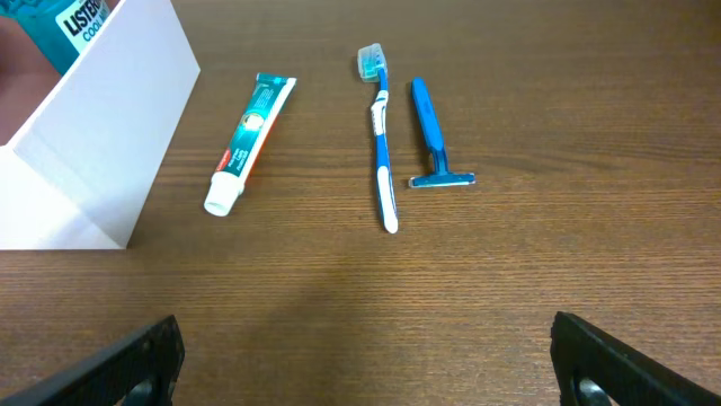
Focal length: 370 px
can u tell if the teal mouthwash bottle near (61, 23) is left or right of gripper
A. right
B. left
B
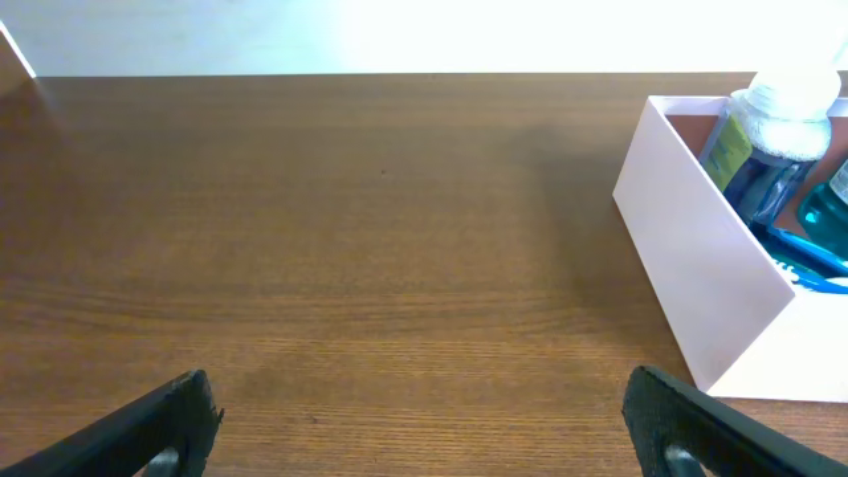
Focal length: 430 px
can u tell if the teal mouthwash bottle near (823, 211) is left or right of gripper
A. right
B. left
A
